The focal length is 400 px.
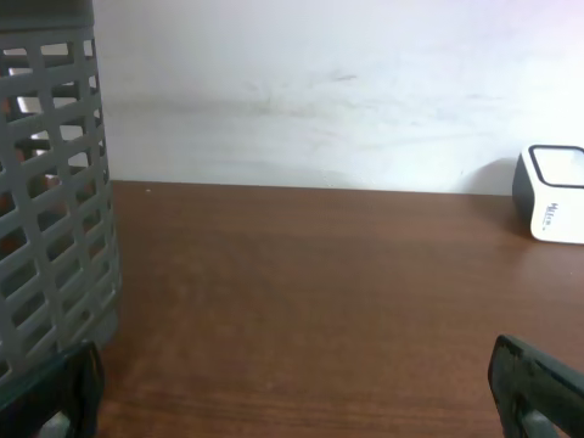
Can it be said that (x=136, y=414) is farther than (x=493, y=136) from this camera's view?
No

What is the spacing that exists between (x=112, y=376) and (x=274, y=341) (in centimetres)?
13.3

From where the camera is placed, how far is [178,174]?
678 mm

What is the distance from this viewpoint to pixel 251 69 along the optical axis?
578mm

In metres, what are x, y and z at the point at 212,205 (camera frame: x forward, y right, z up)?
(0.596, -0.119, 0.021)

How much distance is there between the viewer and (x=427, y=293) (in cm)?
39.7

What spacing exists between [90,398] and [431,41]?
0.56m

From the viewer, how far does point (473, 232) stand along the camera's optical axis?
0.50 meters

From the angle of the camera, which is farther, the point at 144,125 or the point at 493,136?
the point at 144,125

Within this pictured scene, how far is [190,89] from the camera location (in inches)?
23.90

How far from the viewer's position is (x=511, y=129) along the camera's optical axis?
1.812 ft

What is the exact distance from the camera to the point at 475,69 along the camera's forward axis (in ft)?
1.73

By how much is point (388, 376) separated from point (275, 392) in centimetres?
8.9

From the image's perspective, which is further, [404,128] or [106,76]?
[106,76]

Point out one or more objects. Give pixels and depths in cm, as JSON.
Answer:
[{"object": "basket wall", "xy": [13, 208], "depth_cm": 22.4}, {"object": "scanner", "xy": [567, 194], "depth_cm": 45.2}]

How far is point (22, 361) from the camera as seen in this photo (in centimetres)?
24.1

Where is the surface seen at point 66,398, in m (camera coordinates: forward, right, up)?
(0.081, -0.046, -0.037)

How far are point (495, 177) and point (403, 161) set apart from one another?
0.458 feet
